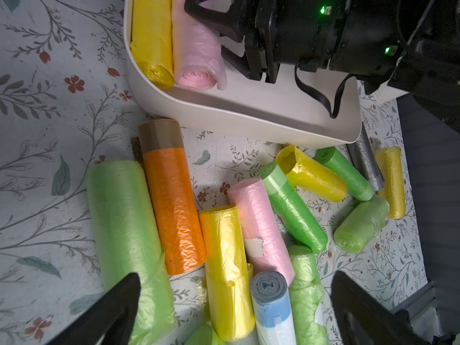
[request] Does the end effector need a leftward or rightward shift to align with the yellow roll at (308, 174)?
[reply] Right.
[request] What's the left-right and up-down distance between where the gripper is pointing and the pink roll at (197, 46)?
[reply] 1.5 in left and 4.2 in up.
[request] What left/right and up/down correction puts the flowery table cover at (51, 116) dead ahead of the jaws?
[reply] 6.8 in left and 1.9 in up.
[request] From the fingertips, how far forward (along the gripper axis) is the pink roll at (197, 46)?
[reply] Approx. 6.9 in.
[request] Identify whether the light green roll at (129, 249) is left or right of the gripper in the image.
[reply] Left.
[request] Ignoring left-right and up-down, how far ahead of the fingers along the gripper's pointing direction is the light green roll at (129, 249)?
[reply] Approx. 2.2 in.
